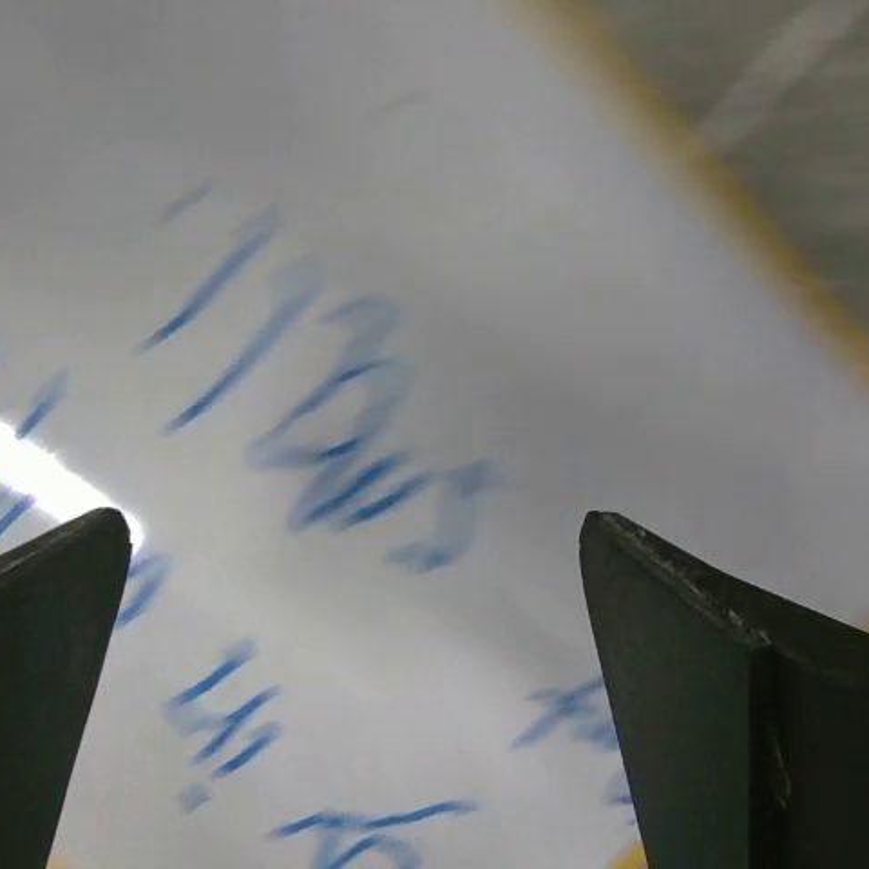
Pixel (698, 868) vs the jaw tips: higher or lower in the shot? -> Lower.
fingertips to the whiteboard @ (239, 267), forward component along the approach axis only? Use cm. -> 9.4 centimeters.
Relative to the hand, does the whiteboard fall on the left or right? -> Left.
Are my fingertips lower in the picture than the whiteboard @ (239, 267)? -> Yes.
